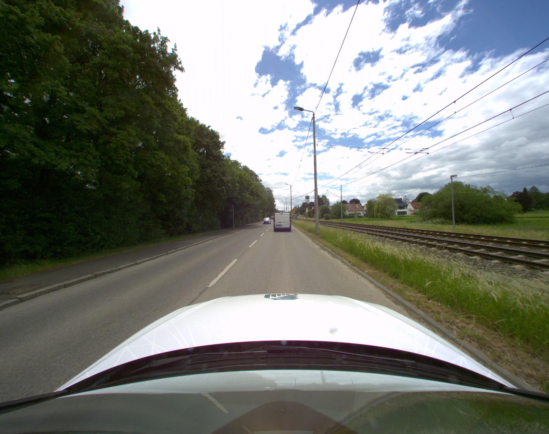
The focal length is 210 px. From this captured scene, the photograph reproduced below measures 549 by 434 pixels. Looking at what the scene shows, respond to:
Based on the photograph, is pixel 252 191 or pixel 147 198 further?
pixel 252 191

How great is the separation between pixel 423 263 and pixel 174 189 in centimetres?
1710

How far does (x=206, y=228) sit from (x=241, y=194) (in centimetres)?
890

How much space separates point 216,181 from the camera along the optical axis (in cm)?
2011

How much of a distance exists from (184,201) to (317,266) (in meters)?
13.2

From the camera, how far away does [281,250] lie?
9.38 metres

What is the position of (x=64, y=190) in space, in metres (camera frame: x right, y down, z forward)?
(-12.14, -1.43, 11.67)

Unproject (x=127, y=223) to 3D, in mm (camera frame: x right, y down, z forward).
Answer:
(-9179, 483, 12483)

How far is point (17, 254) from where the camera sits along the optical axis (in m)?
8.54

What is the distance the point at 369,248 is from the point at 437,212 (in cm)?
4566

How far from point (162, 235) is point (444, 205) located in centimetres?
4721

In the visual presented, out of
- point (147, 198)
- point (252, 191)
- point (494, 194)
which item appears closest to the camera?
point (147, 198)

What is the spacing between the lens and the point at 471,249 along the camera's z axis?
8.75 m

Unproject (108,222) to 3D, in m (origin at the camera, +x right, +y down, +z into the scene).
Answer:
(-9.41, 0.35, 11.39)

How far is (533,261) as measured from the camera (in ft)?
18.7

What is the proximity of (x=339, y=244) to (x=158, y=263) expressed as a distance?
24.5 ft

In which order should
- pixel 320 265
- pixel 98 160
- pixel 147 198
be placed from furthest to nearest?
pixel 147 198
pixel 98 160
pixel 320 265

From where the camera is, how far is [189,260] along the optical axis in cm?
788

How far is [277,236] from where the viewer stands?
1638 centimetres

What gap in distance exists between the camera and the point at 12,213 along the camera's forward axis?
346 inches

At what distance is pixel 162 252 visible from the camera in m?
9.77

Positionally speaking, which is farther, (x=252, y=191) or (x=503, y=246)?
(x=252, y=191)

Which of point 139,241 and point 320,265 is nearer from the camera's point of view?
point 320,265
